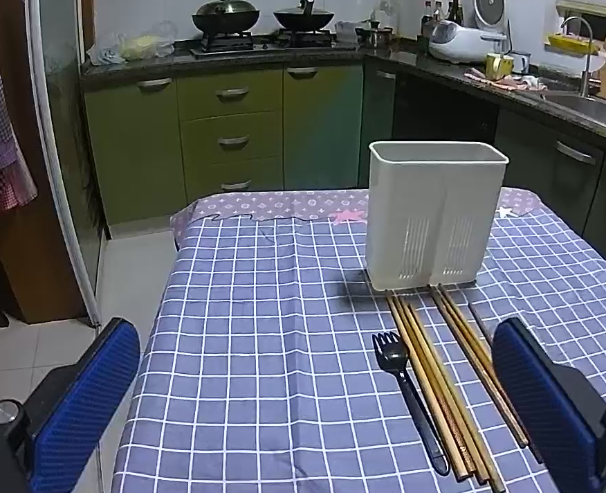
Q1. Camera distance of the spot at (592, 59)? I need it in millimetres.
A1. 1264mm.

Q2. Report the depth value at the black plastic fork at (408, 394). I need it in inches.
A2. 14in.

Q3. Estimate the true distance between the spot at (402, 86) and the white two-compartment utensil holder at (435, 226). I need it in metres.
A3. 1.37m.

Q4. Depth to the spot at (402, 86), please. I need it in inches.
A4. 64in.

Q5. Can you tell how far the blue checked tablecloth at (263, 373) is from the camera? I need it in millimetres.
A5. 385mm.

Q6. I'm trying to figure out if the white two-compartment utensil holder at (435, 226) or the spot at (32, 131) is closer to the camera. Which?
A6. The white two-compartment utensil holder at (435, 226).

